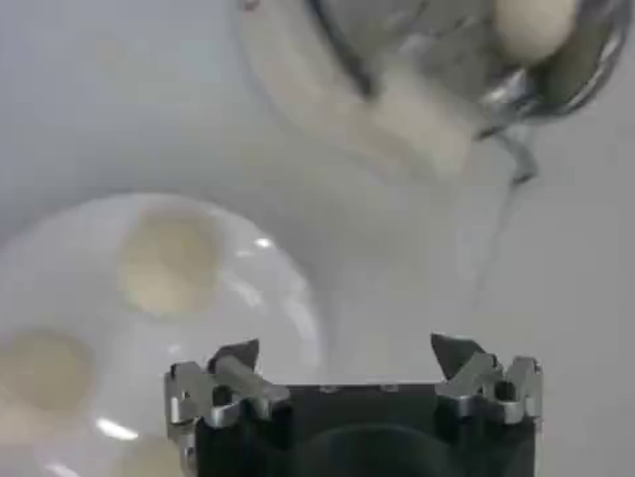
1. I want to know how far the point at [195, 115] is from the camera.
around 0.395 metres
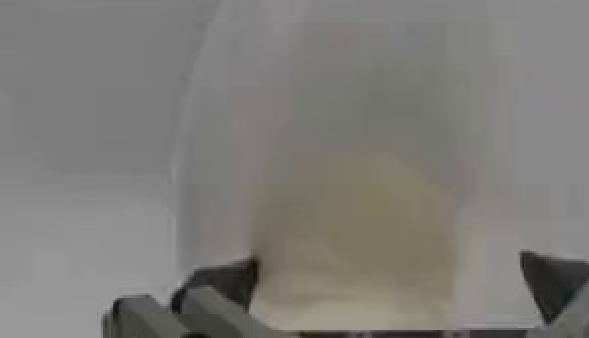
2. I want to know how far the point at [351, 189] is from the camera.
around 0.251 metres
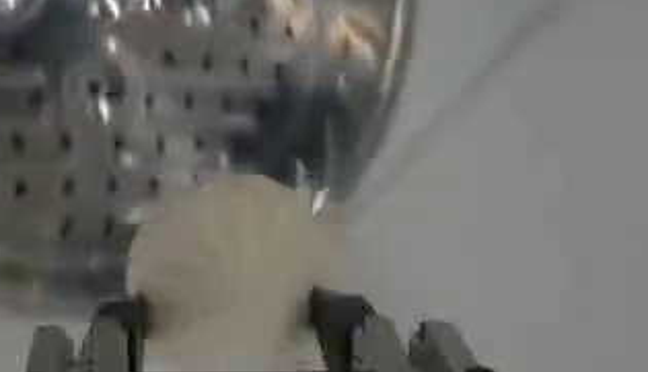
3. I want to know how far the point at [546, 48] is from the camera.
around 0.710 metres
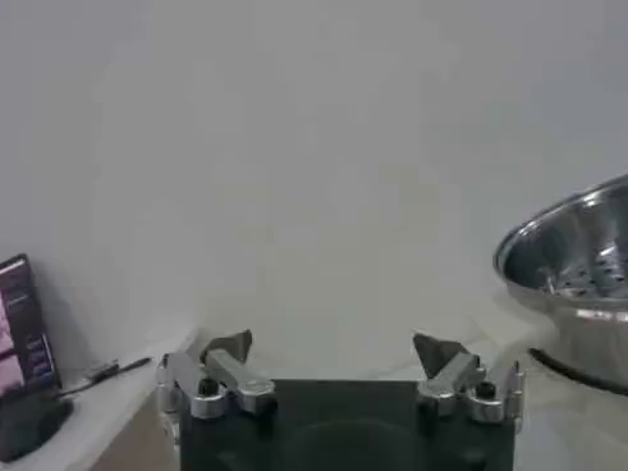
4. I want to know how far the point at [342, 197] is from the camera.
around 0.693 metres
